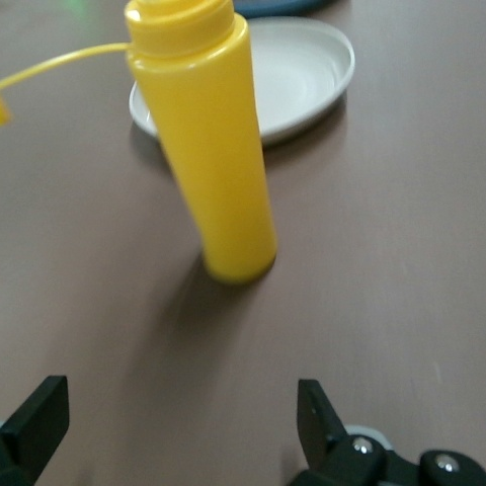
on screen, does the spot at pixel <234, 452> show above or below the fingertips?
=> Below
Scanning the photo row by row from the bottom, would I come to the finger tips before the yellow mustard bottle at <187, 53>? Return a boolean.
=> True
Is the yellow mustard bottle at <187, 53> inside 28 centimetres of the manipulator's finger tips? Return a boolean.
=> True
